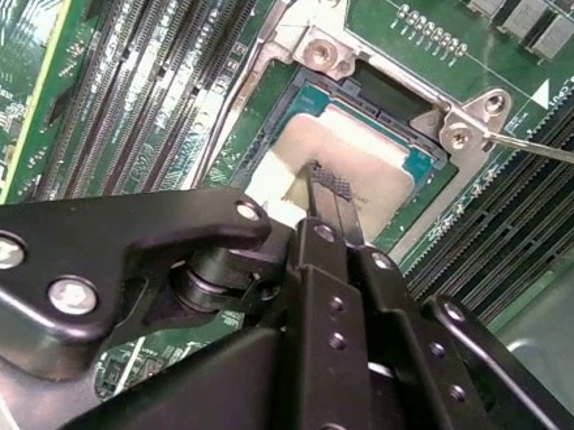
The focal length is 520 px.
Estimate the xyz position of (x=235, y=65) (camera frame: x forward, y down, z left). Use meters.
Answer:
(0.141, -0.040, 0.014)

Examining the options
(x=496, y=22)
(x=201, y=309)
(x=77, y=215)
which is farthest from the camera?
(x=496, y=22)

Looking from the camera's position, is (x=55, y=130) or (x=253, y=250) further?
(x=55, y=130)

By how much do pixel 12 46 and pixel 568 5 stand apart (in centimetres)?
14.7

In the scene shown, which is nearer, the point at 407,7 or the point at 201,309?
the point at 201,309

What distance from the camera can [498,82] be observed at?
145 millimetres

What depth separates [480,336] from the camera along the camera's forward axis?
114 mm

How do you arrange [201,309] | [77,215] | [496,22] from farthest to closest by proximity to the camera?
1. [496,22]
2. [201,309]
3. [77,215]

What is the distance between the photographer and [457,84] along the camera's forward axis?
14.5 centimetres

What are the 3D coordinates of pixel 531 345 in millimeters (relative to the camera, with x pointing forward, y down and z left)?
(179, 46, -86)

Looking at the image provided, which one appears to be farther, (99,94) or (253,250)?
(99,94)

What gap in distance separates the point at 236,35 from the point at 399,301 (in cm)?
8.0

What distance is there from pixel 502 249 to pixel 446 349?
87 millimetres

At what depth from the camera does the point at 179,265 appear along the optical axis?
110mm

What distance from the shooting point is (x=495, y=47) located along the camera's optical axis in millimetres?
140

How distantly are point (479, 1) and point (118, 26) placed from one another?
3.60 inches

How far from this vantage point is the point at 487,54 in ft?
0.461

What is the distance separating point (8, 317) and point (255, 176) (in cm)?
9.4

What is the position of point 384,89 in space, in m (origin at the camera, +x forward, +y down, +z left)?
(0.144, -0.035, -0.027)

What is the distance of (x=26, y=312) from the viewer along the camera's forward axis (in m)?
0.064

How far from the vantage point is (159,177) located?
15.8cm

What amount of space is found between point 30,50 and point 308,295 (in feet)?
0.350

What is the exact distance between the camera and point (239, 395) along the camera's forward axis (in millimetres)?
71
